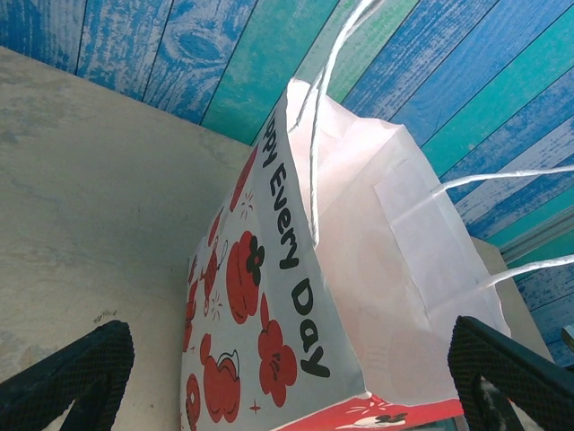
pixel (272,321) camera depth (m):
0.181
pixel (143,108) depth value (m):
0.525
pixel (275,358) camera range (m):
0.173
